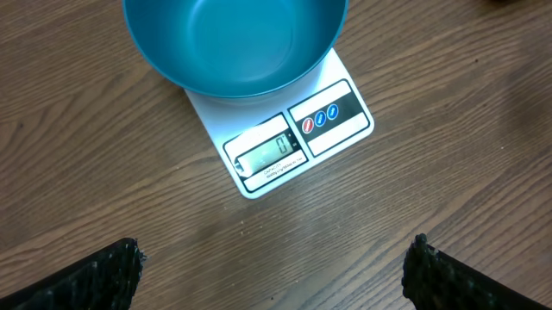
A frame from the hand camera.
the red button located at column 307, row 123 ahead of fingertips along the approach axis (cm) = 19.3
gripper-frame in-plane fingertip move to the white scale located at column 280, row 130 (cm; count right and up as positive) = (0.4, -2.7)
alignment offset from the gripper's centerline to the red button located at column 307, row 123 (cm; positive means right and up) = (3.0, -2.1)
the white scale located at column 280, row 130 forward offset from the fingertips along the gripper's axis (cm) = 18.7
